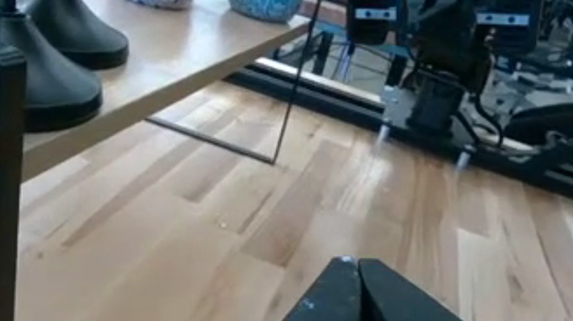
Q: Please compare point 2,189 and point 278,213 and say which is nearer to the camera.
A: Point 2,189.
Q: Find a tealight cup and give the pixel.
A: Tealight cup not found.
Q: Find a light wooden shelf and give the pixel.
A: 184,61
